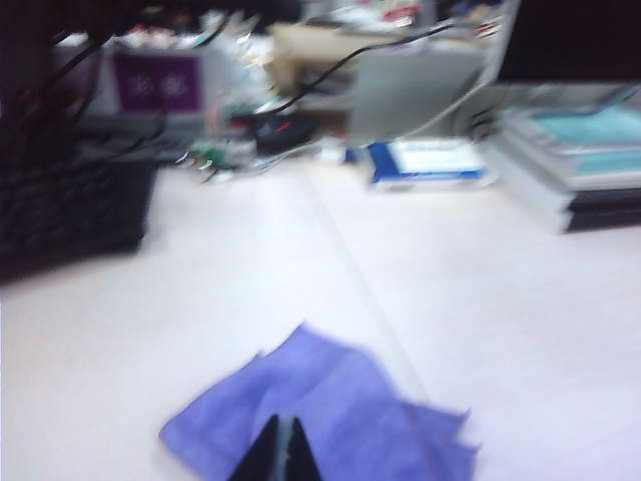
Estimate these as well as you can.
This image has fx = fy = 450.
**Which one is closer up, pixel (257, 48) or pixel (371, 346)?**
Pixel (371, 346)

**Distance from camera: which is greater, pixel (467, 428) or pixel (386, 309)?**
Pixel (386, 309)

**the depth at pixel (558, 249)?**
60.9 cm

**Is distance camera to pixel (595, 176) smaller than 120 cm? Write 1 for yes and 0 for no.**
1

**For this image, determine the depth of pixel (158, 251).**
51.6 cm

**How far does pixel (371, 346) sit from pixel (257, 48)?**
71.0 cm

